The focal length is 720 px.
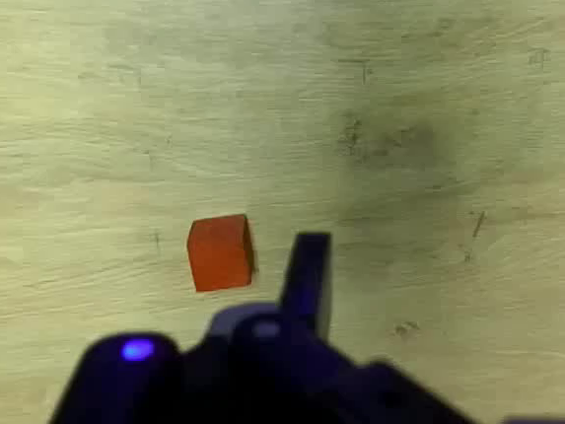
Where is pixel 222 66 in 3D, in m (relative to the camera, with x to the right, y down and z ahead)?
(-0.039, -0.097, 0.489)

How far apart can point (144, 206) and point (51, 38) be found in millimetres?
126

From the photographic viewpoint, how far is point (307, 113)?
501 mm

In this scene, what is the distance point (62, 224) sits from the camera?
53.0cm

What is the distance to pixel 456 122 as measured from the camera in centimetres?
50.4

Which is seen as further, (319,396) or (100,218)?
(100,218)

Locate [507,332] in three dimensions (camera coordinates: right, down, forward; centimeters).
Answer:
(18.2, 9.9, 57.2)

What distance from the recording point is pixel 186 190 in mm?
522

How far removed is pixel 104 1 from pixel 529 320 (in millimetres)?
394

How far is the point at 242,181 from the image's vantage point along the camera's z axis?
519mm

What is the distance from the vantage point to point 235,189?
52.1 cm

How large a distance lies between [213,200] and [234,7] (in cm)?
13.6

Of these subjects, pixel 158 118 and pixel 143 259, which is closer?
pixel 158 118

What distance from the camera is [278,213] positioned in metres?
0.53

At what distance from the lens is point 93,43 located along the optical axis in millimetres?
484

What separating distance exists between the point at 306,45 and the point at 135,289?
0.22m

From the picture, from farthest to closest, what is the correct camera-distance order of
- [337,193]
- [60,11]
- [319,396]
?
[337,193] > [60,11] > [319,396]

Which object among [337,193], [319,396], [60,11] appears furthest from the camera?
[337,193]

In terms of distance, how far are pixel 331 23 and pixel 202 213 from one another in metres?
0.16

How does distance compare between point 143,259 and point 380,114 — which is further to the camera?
point 143,259

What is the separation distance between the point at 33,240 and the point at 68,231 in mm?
25

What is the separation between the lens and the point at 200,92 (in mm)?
495

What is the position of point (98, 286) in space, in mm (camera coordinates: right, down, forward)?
(-133, 54, 551)
